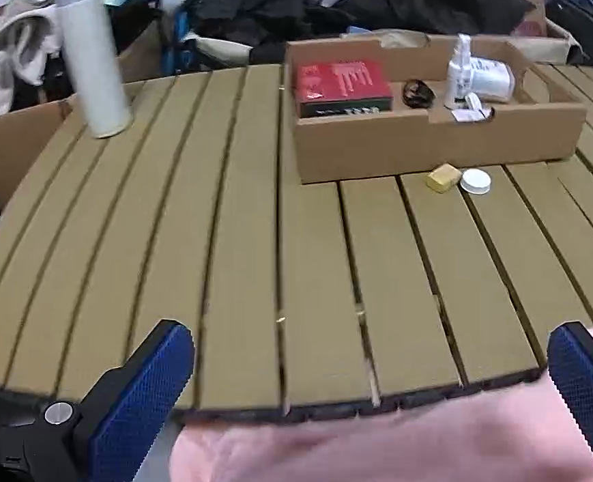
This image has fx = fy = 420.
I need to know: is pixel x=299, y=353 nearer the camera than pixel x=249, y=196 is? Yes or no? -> yes
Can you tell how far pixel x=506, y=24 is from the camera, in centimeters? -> 59.0 centimeters
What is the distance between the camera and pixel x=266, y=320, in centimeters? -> 30.1 centimeters
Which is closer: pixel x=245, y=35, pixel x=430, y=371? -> pixel x=430, y=371
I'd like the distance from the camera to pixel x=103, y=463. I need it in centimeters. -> 6.7 centimeters
